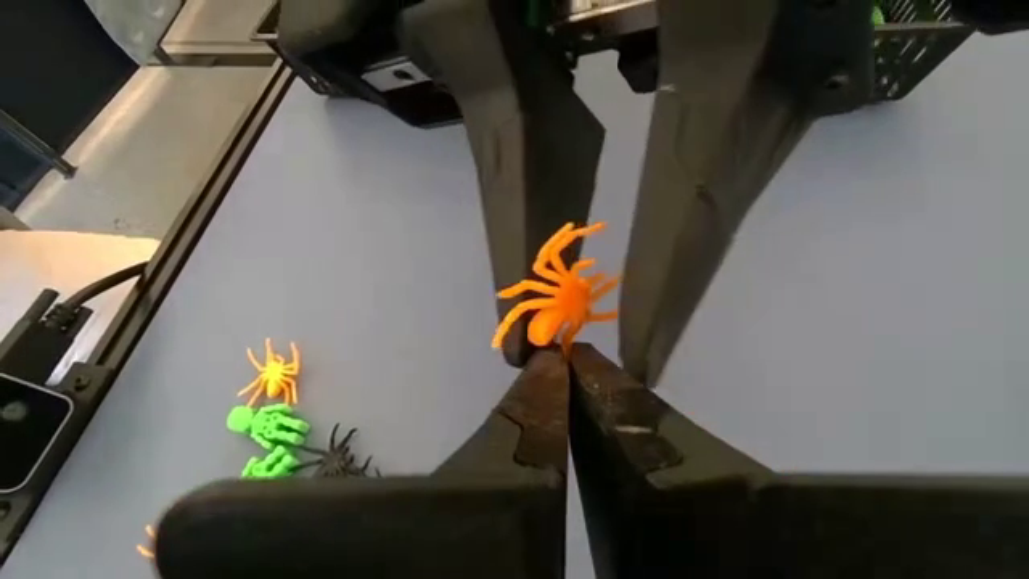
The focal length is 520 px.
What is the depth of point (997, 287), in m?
0.21
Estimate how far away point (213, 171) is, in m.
0.32
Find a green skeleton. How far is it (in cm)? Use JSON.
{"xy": [269, 423], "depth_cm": 22.1}
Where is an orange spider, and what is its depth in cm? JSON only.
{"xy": [566, 312], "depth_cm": 10.5}
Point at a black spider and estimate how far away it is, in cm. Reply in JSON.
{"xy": [338, 464], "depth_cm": 21.6}
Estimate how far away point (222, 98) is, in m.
1.61
